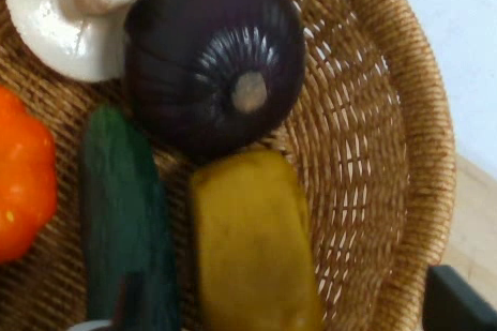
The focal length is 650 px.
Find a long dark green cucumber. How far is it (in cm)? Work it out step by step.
Pixel: (123, 204)
Edge pixels: (83, 236), (169, 231)
Span in pixels = sqrt((169 - 83)^2 + (236 - 231)^2) = 86 px
Actual span ≈ 3.8 cm
Distance from the camera = focal length * actual span / span in pixels = 650 * 3.8 / 86 = 28.7 cm
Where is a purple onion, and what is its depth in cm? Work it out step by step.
Pixel: (214, 55)
Edge pixels: (125, 88), (301, 26)
Span in pixels = sqrt((301 - 125)^2 + (88 - 26)^2) = 187 px
Actual span ≈ 7.9 cm
Distance from the camera = focal length * actual span / span in pixels = 650 * 7.9 / 187 = 27.5 cm
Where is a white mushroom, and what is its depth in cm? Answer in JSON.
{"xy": [65, 21], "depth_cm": 29.3}
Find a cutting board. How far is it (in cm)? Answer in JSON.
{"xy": [466, 226], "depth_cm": 34.0}
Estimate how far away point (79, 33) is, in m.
0.295
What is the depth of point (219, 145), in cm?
28.4
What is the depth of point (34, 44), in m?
0.294
